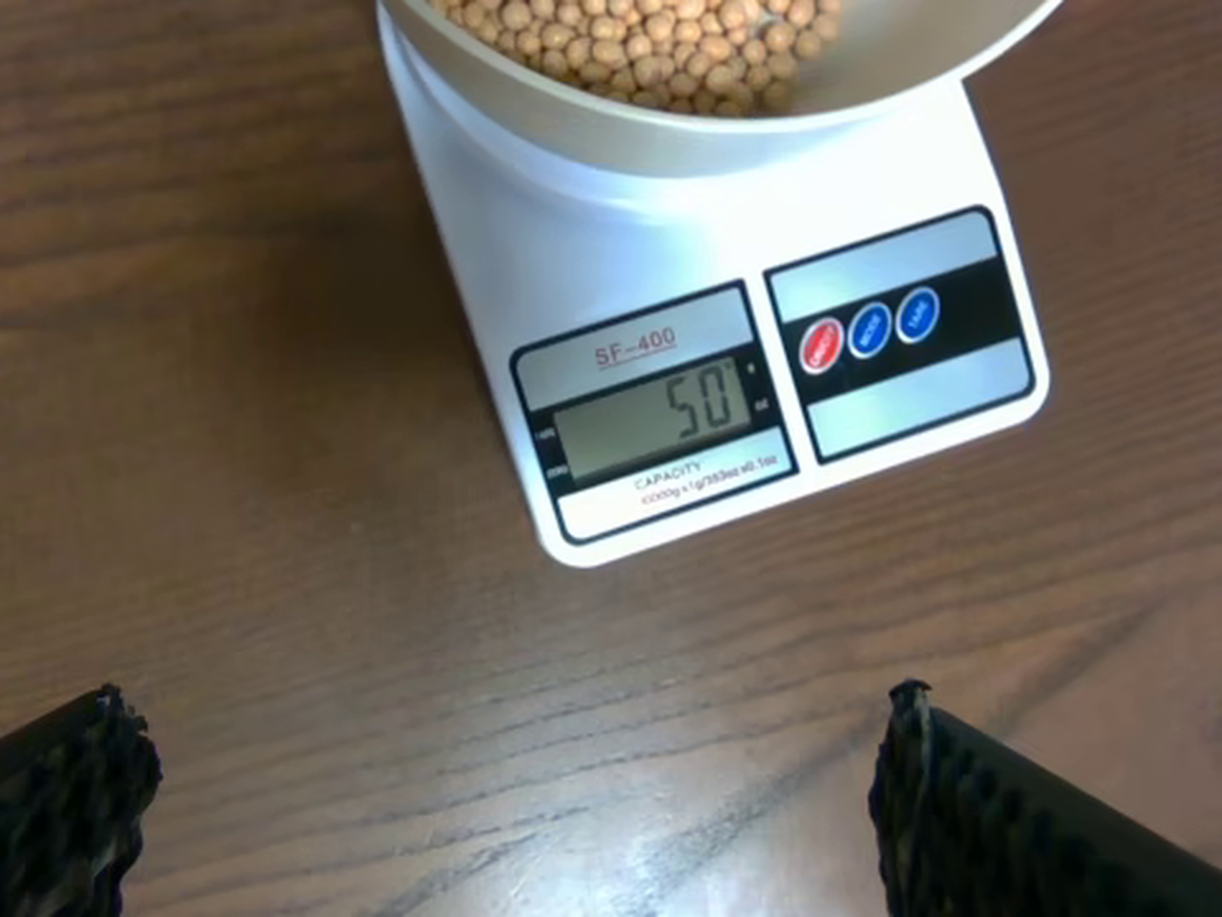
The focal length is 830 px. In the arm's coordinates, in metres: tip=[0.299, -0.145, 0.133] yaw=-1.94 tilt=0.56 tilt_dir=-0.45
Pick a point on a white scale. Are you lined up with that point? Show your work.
White scale: pixel (754, 329)
Going straight down, the gripper lands at: (491, 630)
Error right in the picture ≈ 0.070 m
Error up in the picture ≈ 0.083 m
Picture right, in the arm's axes = (cos(yaw), sin(yaw)) = (cos(-1.94), sin(-1.94)) = (-0.361, -0.933)
Picture up, in the arm's axes = (-sin(yaw), cos(yaw)) = (0.933, -0.361)
Move = error right × picture right + error up × picture up = 0.070 × (-0.361, -0.933) + 0.083 × (0.933, -0.361) = (0.052, -0.095) m
Goal = tip + move = (0.299, -0.145) + (0.052, -0.095) = (0.351, -0.240) m
Distance to move = √(0.052² + (-0.095)²) = 0.108 m
Lined up (within 0.02 m)? 0.108 ≥ 0.02, so no
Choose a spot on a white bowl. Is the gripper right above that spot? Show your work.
White bowl: pixel (642, 149)
Going straight down, the gripper lands at: (491, 630)
Error right in the picture ≈ 0.027 m
Error up in the picture ≈ 0.100 m
Picture right, in the arm's axes = (cos(yaw), sin(yaw)) = (cos(-1.94), sin(-1.94)) = (-0.361, -0.933)
Picture up, in the arm's axes = (-sin(yaw), cos(yaw)) = (0.933, -0.361)
Move = error right × picture right + error up × picture up = 0.027 × (-0.361, -0.933) + 0.100 × (0.933, -0.361) = (0.084, -0.061) m
Goal = tip + move = (0.299, -0.145) + (0.084, -0.061) = (0.383, -0.206) m
Distance to move = √(0.084² + (-0.061)²) = 0.104 m
Lined up (within 0.02 m)? 0.104 ≥ 0.02, so no
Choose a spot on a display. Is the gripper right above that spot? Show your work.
Display: pixel (681, 408)
Going straight down, the gripper lands at: (491, 630)
Error right in the picture ≈ 0.050 m
Error up in the picture ≈ 0.061 m
Picture right, in the arm's axes = (cos(yaw), sin(yaw)) = (cos(-1.94), sin(-1.94)) = (-0.361, -0.933)
Picture up, in the arm's axes = (-sin(yaw), cos(yaw)) = (0.933, -0.361)
Move = error right × picture right + error up × picture up = 0.050 × (-0.361, -0.933) + 0.061 × (0.933, -0.361) = (0.039, -0.069) m
Goal = tip + move = (0.299, -0.145) + (0.039, -0.069) = (0.338, -0.214) m
Distance to move = √(0.039² + (-0.069)²) = 0.079 m
Lined up (within 0.02 m)? 0.079 ≥ 0.02, so no
